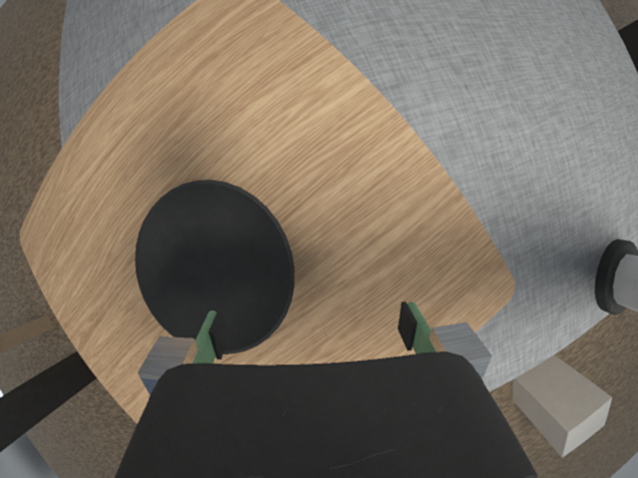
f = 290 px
Question: Quick one: fingertip distance to the bowl seen at (214, 263)? Tell me briefly.
Answer: It's 136 mm.

Question: Quick one: fingertip distance to the surface at (77, 99)? Tell me briefly.
Answer: It's 361 mm.

Question: Quick one: fingertip distance to the surface at (70, 246)? Tell me briefly.
Answer: It's 306 mm.

Question: Quick one: fingertip distance to the surface at (115, 324)? Tell me briefly.
Answer: It's 256 mm.

